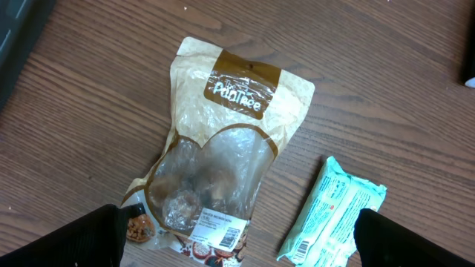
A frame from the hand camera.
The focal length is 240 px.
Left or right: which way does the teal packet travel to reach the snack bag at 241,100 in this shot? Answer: left
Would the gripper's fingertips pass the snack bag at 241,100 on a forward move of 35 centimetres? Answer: yes
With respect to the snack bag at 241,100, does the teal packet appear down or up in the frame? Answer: down
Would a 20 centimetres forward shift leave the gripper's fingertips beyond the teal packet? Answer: yes
